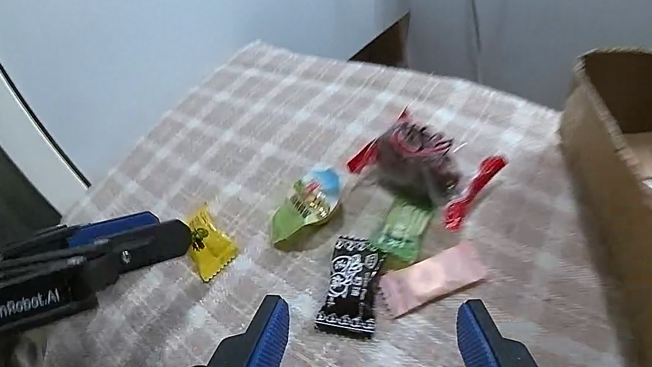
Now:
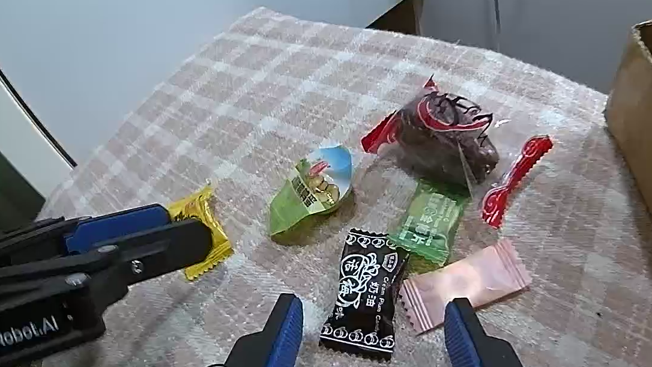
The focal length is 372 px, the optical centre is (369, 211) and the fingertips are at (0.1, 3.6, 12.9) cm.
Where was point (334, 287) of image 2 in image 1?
[326, 283]
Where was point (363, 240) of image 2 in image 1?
[349, 245]
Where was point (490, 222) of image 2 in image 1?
[451, 227]
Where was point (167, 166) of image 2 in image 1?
[179, 186]
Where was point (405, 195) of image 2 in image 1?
[384, 208]
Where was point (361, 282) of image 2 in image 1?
[348, 277]
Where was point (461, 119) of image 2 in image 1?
[426, 145]
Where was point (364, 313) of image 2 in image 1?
[350, 302]
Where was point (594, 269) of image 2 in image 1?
[543, 264]
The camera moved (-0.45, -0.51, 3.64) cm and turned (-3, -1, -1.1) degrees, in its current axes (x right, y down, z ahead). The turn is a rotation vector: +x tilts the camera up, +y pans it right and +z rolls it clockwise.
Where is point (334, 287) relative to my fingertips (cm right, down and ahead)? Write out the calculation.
Match in image 1: (326, 283)
Lens distortion: small
Without the rotation = (326, 283) rotated by (3, 1, 1.1) degrees = (332, 262)
Shift in y = 262 − 287 = -25 px
Pixels from centre = 262 − 211 = 51 px
Depth = (focal length × move down − pixels from centre × move ahead) / shift = (372 × (-0.51) − 51 × 3.64) / (-25) = (-189.72 − 185.64) / (-25) = -375.36 / (-25) = 15.0 cm
Right of the camera = (x − centre x) × depth / focal length = (334 − 369) × 15.0 / 372 = -1.4 cm
Down from the camera = (y − centre y) × depth / focal length = (287 − 211) × 15.0 / 372 = 3.1 cm
Offset = (right, down, depth) − fingertips = (-1.4, 3.1, 15.0) − (0.1, 3.6, 12.9) = (-1.5, -0.5, 2.1) cm
Would the fingertips close on that exact spot? no
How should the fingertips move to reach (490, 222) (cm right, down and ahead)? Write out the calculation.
Match in image 1: (451, 227)
Lens distortion: too large to triangulate
Depth by eye ≈ 13.7 cm
Right of the camera = (x − centre x) × depth / focal length = (490 − 369) × 13.7 / 372 = 4.5 cm
Down from the camera = (y − centre y) × depth / focal length = (222 − 211) × 13.7 / 372 = 0.4 cm
Offset = (right, down, depth) − fingertips = (4.5, 0.4, 13.7) − (0.1, 3.6, 12.9) = (4.4, -3.2, 0.8) cm
Would the fingertips close on that exact spot? no
